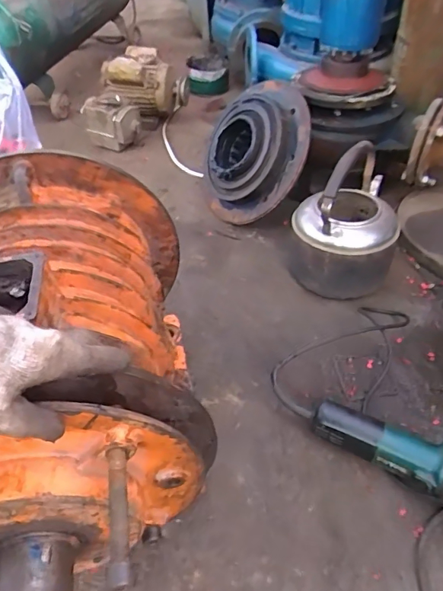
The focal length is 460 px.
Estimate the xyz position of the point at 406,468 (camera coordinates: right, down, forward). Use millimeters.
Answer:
(260, 244, 646)

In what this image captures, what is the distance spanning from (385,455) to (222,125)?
2.664 ft

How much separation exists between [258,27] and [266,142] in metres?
0.74

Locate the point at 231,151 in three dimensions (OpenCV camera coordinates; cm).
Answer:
(2.6, -36.2, 115.5)

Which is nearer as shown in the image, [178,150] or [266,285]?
[266,285]

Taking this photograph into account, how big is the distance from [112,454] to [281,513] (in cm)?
35.6

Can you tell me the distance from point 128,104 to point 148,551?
1.19 metres

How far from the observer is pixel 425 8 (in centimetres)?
98.1

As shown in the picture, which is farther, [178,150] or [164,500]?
[178,150]

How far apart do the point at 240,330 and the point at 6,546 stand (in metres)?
0.54

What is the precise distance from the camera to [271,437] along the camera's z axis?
73.6 centimetres

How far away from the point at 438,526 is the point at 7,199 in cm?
76.4

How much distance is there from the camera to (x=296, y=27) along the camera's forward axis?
1.26 metres

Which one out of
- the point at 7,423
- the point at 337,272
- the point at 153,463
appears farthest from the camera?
the point at 337,272

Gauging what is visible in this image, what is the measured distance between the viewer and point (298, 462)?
2.316 ft

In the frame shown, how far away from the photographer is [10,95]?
49.89 inches

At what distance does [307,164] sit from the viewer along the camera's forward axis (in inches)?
43.61

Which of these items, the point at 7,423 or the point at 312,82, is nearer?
the point at 7,423

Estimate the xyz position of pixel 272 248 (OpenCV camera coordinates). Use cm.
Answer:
(11.7, -10.7, 104.2)

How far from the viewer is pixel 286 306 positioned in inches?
36.37

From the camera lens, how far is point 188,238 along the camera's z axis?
1.14 meters

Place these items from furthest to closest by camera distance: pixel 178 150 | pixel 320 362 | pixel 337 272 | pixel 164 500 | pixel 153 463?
pixel 178 150 → pixel 337 272 → pixel 320 362 → pixel 164 500 → pixel 153 463

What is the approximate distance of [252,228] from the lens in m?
1.14
